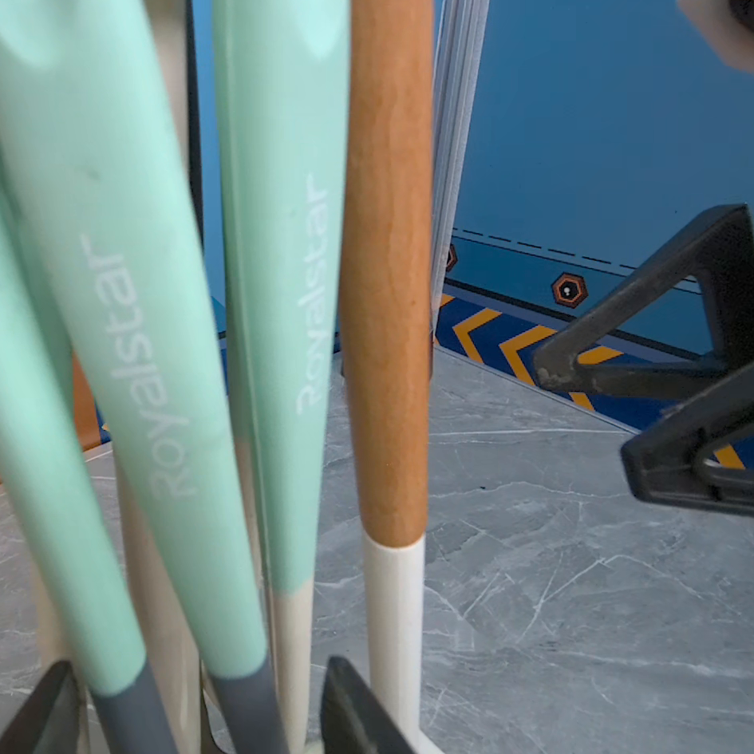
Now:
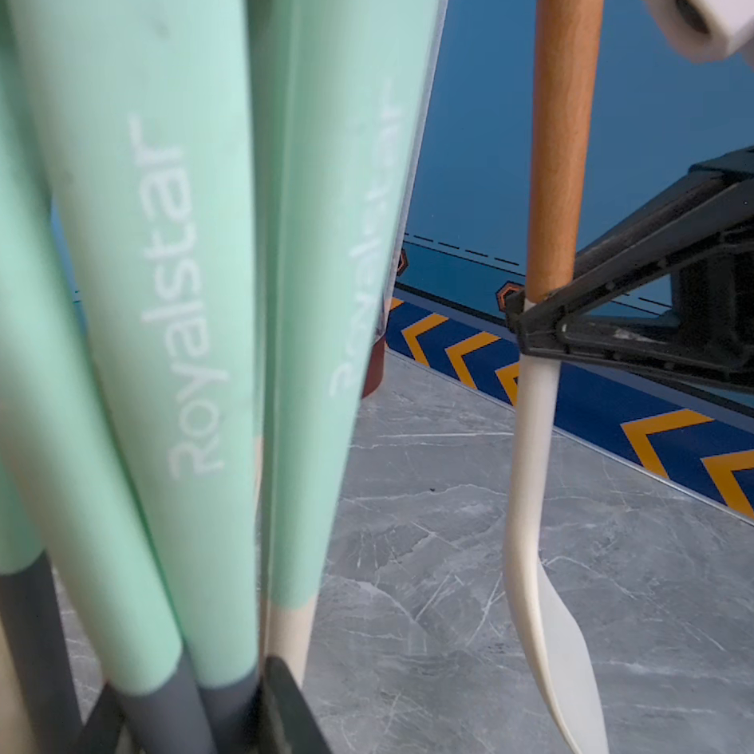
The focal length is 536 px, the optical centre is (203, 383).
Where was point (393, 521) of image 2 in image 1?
[441, 519]
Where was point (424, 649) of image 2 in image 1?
[471, 645]
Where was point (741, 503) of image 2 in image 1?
out of view
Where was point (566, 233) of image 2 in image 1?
moved
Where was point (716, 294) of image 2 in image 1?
moved
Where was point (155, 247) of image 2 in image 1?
moved
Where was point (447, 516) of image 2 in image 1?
[497, 514]
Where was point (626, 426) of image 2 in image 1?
hidden
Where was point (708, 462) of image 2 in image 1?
out of view
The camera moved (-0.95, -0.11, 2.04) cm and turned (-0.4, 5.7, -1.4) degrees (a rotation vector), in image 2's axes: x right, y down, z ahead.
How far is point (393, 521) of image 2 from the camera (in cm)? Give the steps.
In image 1: (441, 519)
Lens distortion: small, but non-square pixels can throw off triangulation
Depth by eye ≈ 52.4 cm
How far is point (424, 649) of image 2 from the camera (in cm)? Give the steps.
In image 1: (471, 645)
Lens distortion: small, but non-square pixels can throw off triangulation
Depth by eye ≈ 40.9 cm
